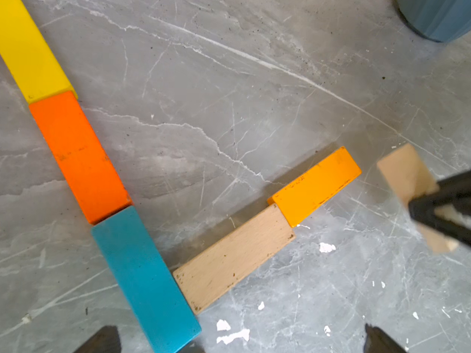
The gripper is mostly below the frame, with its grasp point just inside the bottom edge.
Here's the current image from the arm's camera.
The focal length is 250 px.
Question: Identify whether the yellow bar at pixel x=21, y=45 is left or right of the gripper in the image.
Answer: Left

Question: how much do we shift the wrist sideways to center the fingers on the blue bar at pixel x=146, y=284
Answer: Left: 58 millimetres

Question: How far is the tan bar at pixel x=233, y=257 from the end of the gripper fingers?
Answer: 83 millimetres

Question: What would it take, sideways and vertically, for the arm to point at the lighter orange bar at pixel x=314, y=185?
Answer: Right: 64 millimetres, then up: 4 millimetres

Question: How far ahead of the fingertips, along the approach axis, is the lighter orange bar at pixel x=314, y=185?
Answer: 127 millimetres

